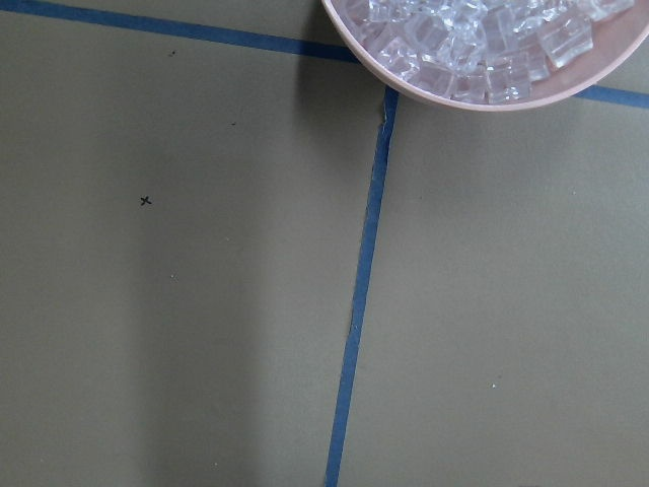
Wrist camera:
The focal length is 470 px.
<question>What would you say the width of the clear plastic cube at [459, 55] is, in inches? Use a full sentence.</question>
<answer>To grasp the clear plastic cube at [459, 55], the gripper must open about 1.0 in.</answer>
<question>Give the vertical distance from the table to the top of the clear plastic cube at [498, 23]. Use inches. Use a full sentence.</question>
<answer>The top of the clear plastic cube at [498, 23] is 2.2 in above the table.</answer>
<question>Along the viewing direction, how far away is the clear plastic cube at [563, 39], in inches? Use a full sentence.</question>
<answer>The depth at the clear plastic cube at [563, 39] is 11.1 in.</answer>
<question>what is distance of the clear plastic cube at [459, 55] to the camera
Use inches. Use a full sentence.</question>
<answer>As far as I can tell, the clear plastic cube at [459, 55] is 11.2 in from the camera.</answer>
